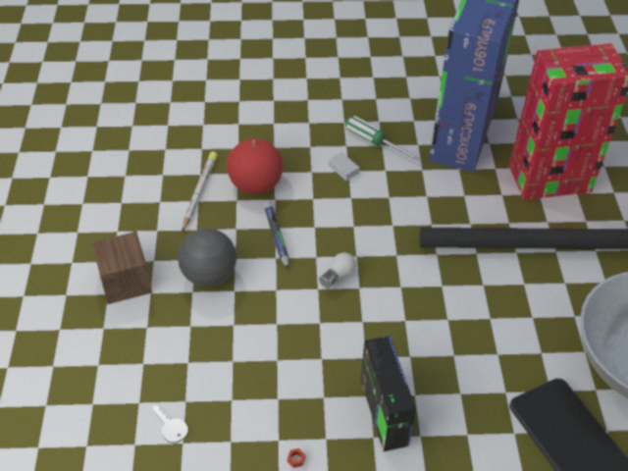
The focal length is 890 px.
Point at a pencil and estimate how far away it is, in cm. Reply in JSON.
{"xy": [199, 189], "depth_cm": 111.4}
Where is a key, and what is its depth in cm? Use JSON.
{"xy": [172, 428], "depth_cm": 89.9}
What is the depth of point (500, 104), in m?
1.243
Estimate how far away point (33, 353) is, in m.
0.961
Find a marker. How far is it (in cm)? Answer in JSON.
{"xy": [276, 233], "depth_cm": 106.5}
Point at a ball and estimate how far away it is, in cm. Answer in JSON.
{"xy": [207, 257], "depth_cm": 97.6}
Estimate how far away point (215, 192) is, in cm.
112.4
